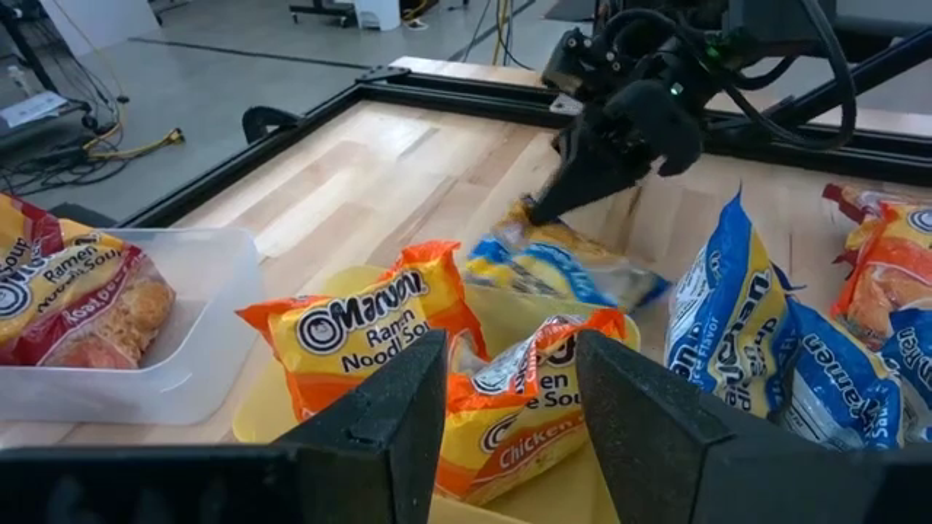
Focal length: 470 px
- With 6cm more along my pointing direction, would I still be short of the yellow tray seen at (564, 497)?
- yes
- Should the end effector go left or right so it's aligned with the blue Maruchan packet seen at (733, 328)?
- Right, no doubt.
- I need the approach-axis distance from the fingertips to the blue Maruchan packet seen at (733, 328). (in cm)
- About 6.7cm, forward only.
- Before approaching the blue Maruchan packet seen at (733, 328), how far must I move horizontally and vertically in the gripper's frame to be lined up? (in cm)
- It's 9.2cm right and 2.9cm down.
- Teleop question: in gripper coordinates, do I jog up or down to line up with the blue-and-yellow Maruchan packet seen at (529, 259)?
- Shift down.
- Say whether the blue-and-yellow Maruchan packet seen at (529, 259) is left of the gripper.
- no
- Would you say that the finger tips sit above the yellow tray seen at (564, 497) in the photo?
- Yes.
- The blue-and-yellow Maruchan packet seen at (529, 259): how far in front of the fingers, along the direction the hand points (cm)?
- Still 20.7cm.
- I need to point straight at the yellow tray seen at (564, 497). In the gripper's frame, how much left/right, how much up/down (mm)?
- Move 40mm right and 145mm down.
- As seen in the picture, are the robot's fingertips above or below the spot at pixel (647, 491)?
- The robot's fingertips appear above the spot at pixel (647, 491) in the picture.
